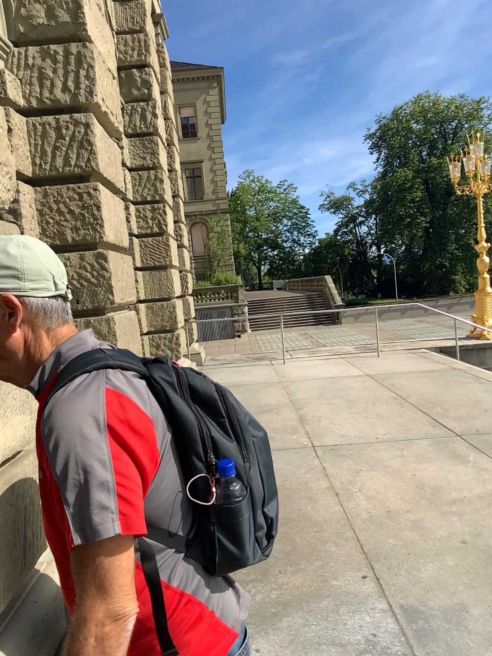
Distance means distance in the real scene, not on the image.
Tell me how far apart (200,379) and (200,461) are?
0.14 m

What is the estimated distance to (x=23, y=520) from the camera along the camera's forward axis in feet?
6.86

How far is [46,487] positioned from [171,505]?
0.74 ft

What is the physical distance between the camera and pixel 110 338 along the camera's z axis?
419 centimetres

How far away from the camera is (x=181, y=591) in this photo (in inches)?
36.5

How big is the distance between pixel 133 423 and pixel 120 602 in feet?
0.87

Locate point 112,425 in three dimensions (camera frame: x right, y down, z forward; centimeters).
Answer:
(-21, 16, 86)

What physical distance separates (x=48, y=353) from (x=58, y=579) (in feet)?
1.27

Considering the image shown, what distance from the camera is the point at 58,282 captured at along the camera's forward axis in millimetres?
975

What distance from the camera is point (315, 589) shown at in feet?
9.20

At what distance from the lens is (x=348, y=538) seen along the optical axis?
3.29 m

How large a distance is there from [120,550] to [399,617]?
7.13 feet

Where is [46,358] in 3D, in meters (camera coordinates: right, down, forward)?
(-0.36, 0.07, 1.00)

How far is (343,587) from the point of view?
2.80 meters

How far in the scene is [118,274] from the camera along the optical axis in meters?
4.28

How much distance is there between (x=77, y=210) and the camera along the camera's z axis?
4.20 meters

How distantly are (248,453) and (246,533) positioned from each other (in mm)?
136

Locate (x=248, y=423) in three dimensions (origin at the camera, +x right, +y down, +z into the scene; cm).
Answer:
(1, 19, 102)
